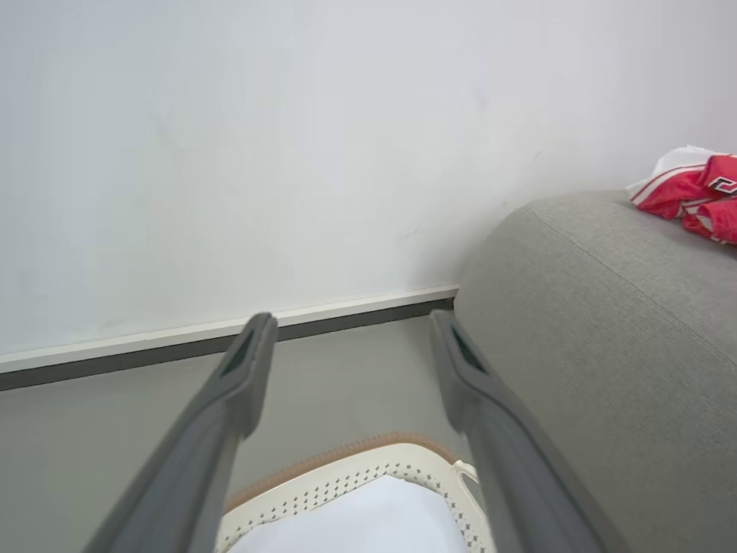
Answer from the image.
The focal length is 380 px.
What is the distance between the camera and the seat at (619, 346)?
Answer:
415 mm
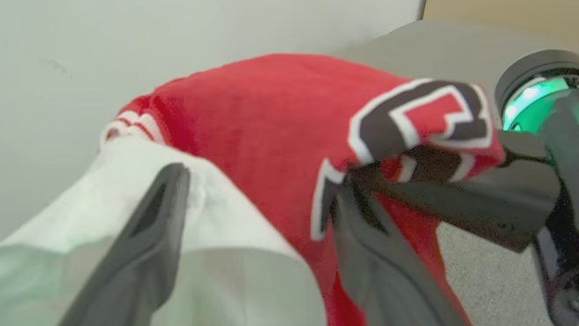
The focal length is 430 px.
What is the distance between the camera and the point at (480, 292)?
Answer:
416 mm
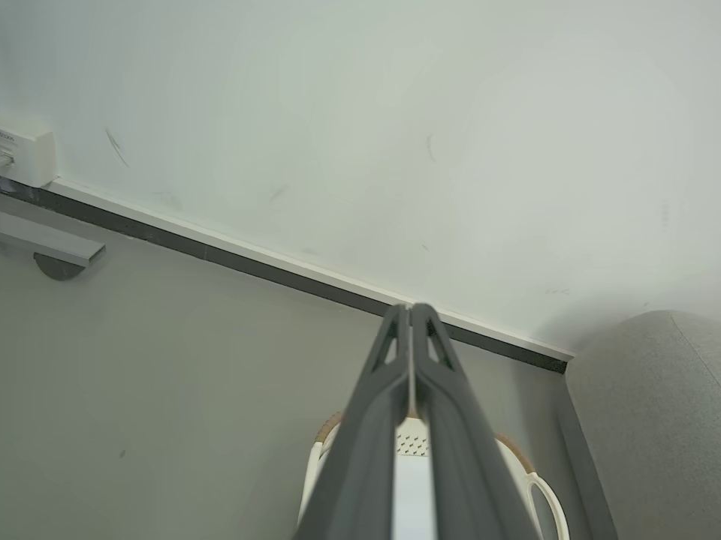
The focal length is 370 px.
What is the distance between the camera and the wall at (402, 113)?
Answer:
552 mm
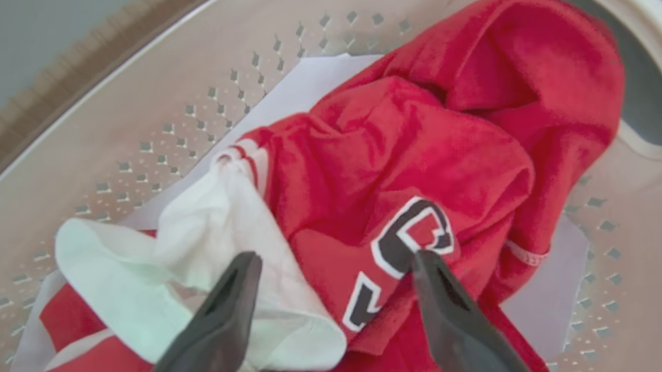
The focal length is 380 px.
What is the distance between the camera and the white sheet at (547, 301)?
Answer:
198 mm
